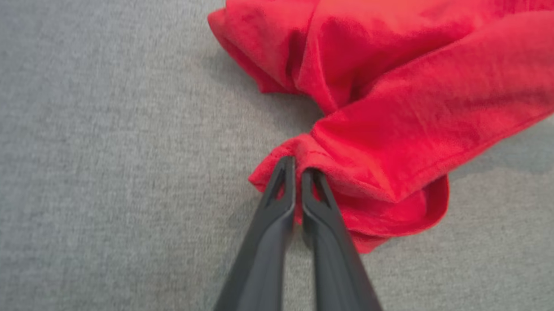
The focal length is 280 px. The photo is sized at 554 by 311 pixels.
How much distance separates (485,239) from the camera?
174 mm

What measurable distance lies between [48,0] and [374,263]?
0.798 feet

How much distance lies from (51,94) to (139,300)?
108 millimetres

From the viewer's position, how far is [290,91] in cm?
17.1

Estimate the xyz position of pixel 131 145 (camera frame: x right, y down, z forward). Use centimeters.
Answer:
(-7.0, -0.5, 13.8)

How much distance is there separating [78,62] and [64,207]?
0.263 ft

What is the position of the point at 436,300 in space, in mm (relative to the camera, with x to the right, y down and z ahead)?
(88, 80, 149)

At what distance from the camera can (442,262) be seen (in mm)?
159

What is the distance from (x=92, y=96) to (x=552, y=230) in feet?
1.042

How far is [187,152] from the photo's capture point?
0.143 meters

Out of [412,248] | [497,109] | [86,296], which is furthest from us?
[412,248]

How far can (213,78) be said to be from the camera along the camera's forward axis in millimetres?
169

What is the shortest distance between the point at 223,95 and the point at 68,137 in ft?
0.257

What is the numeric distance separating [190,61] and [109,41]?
0.151 feet

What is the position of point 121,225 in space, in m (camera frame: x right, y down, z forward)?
(-0.067, 0.030, 0.122)

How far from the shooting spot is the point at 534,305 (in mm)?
166

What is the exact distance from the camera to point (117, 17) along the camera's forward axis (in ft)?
0.567

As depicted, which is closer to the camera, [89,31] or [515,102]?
[515,102]

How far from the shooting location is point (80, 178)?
4.93 inches

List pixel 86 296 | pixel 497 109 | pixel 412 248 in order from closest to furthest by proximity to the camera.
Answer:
pixel 86 296 < pixel 497 109 < pixel 412 248

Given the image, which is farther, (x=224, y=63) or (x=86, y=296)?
(x=224, y=63)

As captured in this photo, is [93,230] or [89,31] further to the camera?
[89,31]

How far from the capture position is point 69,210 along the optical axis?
119mm
